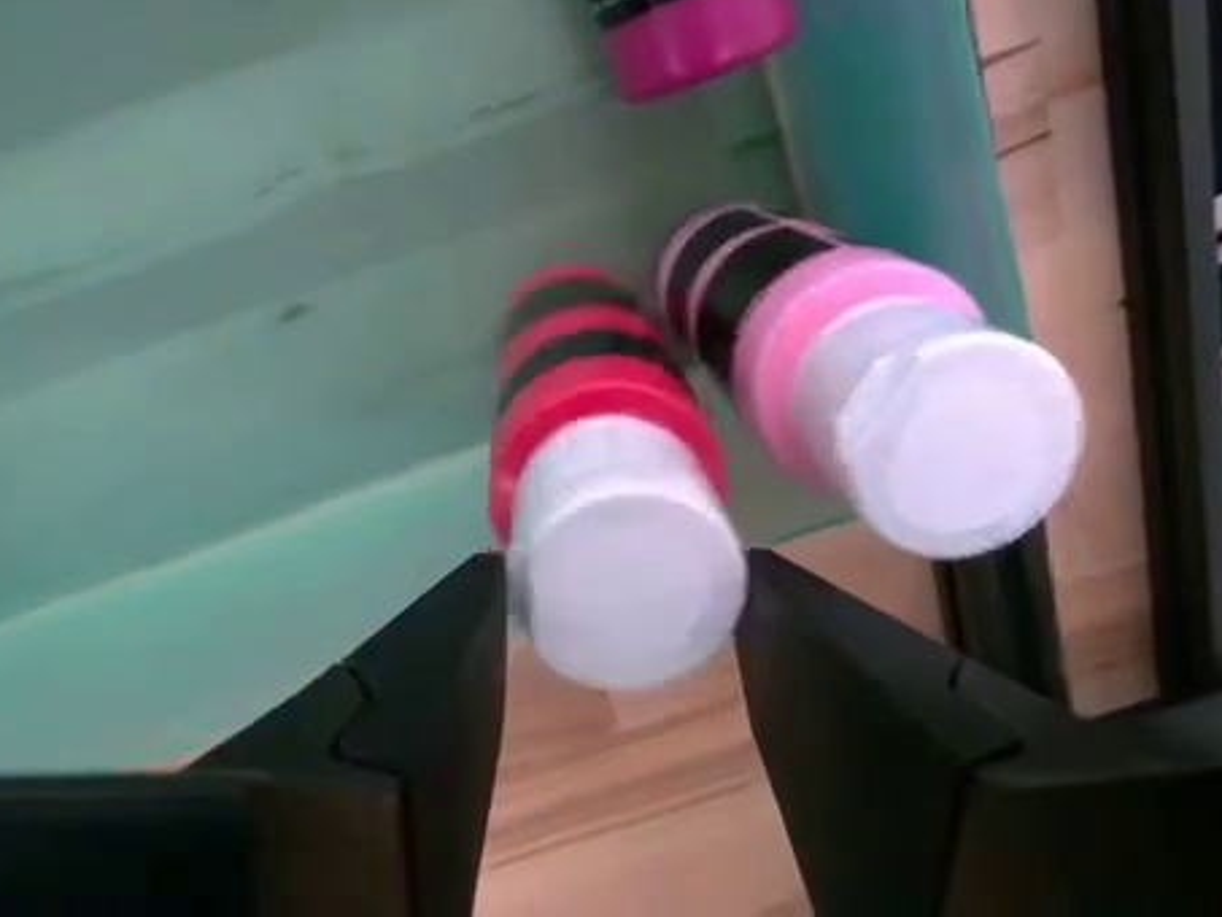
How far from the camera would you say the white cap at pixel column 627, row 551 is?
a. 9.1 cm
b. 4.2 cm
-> a
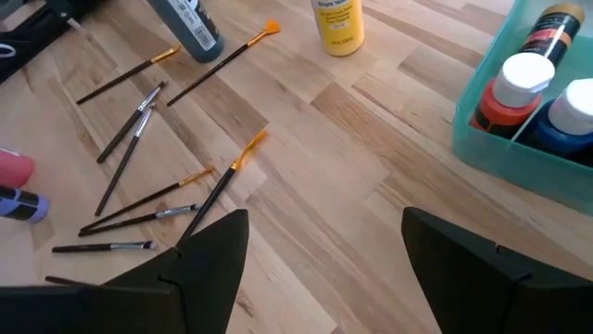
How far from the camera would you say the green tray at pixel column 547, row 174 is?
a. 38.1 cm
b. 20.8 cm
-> b
